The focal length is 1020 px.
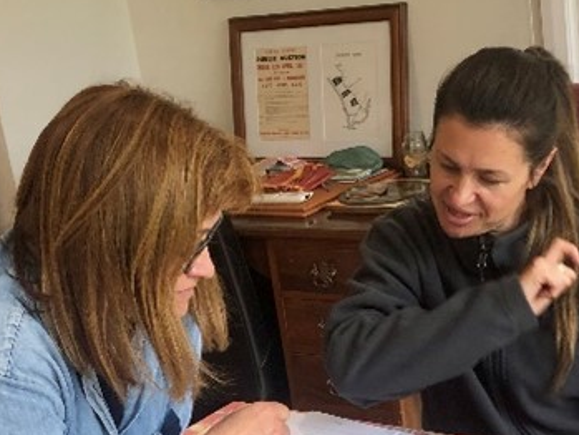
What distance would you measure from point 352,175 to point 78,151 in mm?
1673

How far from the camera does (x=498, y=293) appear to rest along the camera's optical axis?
136cm

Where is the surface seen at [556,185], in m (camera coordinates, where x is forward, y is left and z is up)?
(1.46, -0.38, 0.05)

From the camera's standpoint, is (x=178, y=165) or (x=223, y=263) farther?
(x=223, y=263)

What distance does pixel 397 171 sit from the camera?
2683 mm

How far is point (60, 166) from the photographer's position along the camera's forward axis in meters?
1.01

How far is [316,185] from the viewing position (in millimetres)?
2624

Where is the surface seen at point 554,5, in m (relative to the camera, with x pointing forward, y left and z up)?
(2.42, -0.62, 0.50)

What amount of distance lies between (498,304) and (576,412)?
25cm

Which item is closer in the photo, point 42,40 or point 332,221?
point 332,221

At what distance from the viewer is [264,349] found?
2.56m

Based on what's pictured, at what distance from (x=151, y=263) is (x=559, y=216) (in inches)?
26.8

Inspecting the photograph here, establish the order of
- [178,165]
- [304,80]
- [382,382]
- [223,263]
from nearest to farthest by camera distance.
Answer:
[178,165], [382,382], [223,263], [304,80]

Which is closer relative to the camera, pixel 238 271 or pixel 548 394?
pixel 548 394

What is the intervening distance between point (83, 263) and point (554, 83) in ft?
2.54

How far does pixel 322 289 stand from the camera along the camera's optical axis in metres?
2.46

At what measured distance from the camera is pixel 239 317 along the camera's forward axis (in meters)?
2.44

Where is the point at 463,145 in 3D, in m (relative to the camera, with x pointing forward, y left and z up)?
(1.43, -0.24, 0.10)

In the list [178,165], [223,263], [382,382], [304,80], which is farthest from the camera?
[304,80]

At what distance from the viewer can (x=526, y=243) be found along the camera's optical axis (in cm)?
147

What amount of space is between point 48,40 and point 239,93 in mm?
556

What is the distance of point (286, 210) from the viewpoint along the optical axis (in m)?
2.48

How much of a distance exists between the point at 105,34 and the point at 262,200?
848 millimetres
